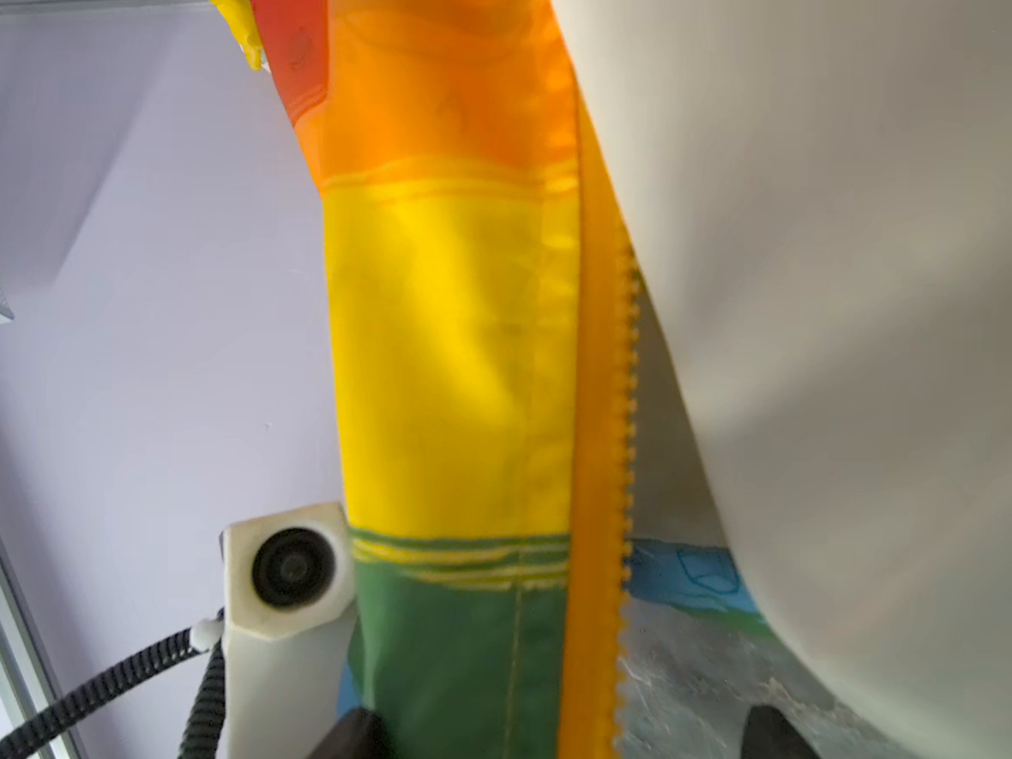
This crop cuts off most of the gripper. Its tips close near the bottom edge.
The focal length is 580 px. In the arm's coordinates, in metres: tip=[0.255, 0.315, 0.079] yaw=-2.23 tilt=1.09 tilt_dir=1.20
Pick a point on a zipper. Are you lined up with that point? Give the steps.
Zipper: at (606, 582)
Spot straight below the gripper: (553, 738)
Offset right in the image: about -0.007 m, ignoring height (the point only appears right of the landing spot because of the viewpoint)
Offset up in the image: about 0.022 m
Image right, in the arm's axes = (cos(yaw), sin(yaw)) = (cos(-2.23), sin(-2.23)) = (-0.612, -0.790)
Image up, in the arm's axes = (-sin(yaw), cos(yaw)) = (0.790, -0.612)
Move = offset right * image right + offset up * image up = -0.007 * (-0.612, -0.790) + 0.022 * (0.790, -0.612) = (0.022, -0.008) m
Target = tip + move = (0.255, 0.315) + (0.022, -0.008) = (0.277, 0.307) m
Distance to move = sqrt(0.022^2 + (-0.008)^2) = 0.023 m
Lined up (within 0.02 m)? 0.023 >= 0.02, so no
